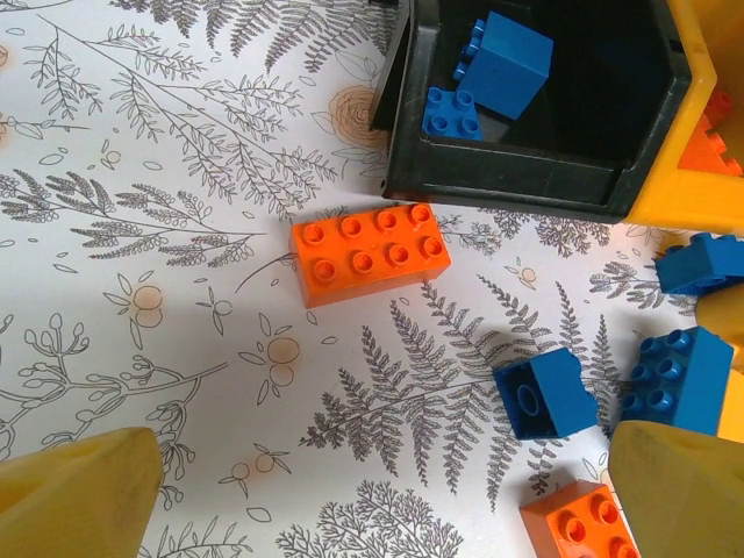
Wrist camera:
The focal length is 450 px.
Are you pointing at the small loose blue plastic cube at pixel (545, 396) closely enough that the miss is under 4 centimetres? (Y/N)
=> N.
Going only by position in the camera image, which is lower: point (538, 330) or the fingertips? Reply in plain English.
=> The fingertips are lower in the camera image.
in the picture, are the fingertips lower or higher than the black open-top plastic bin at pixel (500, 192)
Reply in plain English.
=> The fingertips are lower in the picture.
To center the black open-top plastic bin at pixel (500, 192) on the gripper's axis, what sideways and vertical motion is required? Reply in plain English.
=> For a straight-on approach to the black open-top plastic bin at pixel (500, 192), shift the end effector 5.3 centimetres to the right and 1.9 centimetres up.
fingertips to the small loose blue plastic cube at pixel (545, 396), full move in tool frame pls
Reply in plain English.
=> Measured from the fingertips in the end effector's frame, the small loose blue plastic cube at pixel (545, 396) lies 6.3 centimetres to the right, 4.4 centimetres down and 6.7 centimetres forward.
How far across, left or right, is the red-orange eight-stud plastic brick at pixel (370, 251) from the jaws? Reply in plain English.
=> The off-center distance of the red-orange eight-stud plastic brick at pixel (370, 251) from the gripper centerline is 0.5 centimetres to the left.
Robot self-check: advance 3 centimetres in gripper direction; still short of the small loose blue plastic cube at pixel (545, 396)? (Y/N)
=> Y.
